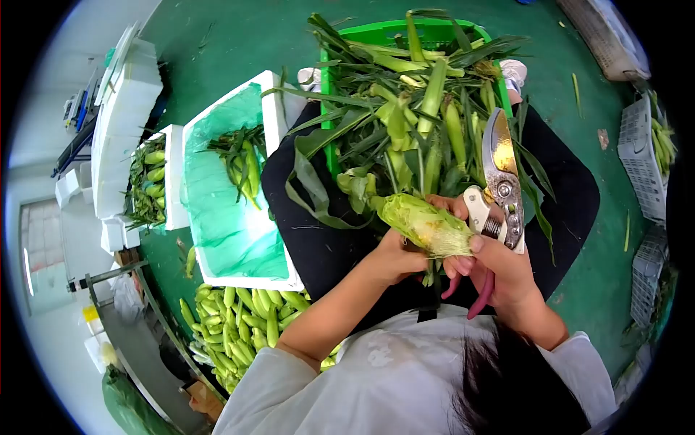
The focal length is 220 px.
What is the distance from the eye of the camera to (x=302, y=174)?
0.36m

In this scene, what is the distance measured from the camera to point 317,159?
1.371ft

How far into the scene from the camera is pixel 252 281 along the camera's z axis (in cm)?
57.5

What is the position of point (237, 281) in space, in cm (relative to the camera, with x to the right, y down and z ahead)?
(-32.1, 20.4, 59.4)

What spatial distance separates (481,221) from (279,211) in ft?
1.06

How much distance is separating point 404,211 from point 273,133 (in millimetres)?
432

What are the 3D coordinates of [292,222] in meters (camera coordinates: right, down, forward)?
(-0.090, 0.016, 0.383)

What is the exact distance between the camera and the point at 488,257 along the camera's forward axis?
0.488 ft

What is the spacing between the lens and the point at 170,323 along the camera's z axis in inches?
60.46

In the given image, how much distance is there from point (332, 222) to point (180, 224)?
726 millimetres

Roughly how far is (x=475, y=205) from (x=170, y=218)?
99.6 cm

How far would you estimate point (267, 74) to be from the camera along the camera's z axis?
0.49 m

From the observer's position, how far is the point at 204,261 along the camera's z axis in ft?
2.23

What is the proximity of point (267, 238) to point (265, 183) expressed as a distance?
1.772 feet

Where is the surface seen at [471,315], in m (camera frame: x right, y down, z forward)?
(0.140, 0.111, 0.197)

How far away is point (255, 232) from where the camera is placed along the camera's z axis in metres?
0.89

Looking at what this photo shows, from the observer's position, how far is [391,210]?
0.648 feet

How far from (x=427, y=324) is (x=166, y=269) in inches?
74.42
